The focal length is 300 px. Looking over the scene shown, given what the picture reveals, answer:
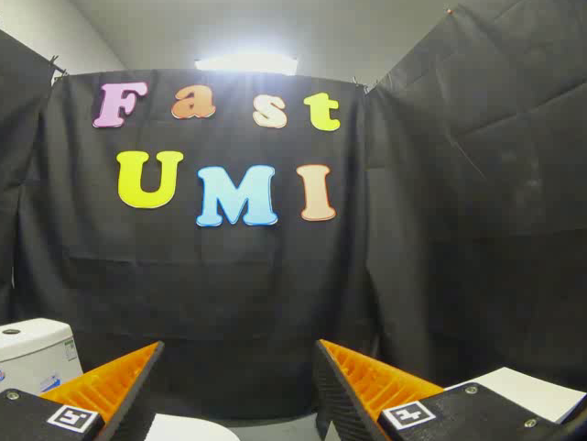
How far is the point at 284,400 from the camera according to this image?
114.4 cm

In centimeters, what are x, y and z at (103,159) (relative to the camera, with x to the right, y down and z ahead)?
(-91.9, -34.8, 123.6)

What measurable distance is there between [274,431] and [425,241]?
3.695 ft

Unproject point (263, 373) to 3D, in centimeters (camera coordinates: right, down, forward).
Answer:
(-10.7, 76.6, 115.1)

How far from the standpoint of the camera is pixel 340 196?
4.638 feet

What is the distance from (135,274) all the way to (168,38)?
311.8cm

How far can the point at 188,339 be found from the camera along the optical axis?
1113 millimetres

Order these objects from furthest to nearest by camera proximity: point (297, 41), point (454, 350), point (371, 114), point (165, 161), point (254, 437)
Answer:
point (297, 41) > point (371, 114) > point (165, 161) > point (254, 437) > point (454, 350)

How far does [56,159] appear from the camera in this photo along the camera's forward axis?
3.601 feet

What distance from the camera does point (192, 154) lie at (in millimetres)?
1363

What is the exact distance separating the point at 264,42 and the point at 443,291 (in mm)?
3305

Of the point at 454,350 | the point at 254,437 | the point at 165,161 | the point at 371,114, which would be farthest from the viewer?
the point at 371,114

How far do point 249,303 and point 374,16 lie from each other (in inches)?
127.28

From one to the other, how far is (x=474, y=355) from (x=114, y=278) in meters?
1.42

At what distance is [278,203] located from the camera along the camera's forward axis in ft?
4.48

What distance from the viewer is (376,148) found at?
142.8cm

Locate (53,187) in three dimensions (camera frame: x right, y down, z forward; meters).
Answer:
(-1.102, -0.181, 1.063)

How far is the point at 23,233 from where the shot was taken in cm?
94.2

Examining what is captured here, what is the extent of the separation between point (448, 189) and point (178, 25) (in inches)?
126.44

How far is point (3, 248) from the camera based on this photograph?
0.83 metres

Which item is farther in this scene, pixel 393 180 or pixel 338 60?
pixel 338 60

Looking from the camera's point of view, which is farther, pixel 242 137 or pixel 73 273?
pixel 242 137

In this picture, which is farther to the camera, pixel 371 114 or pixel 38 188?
pixel 371 114
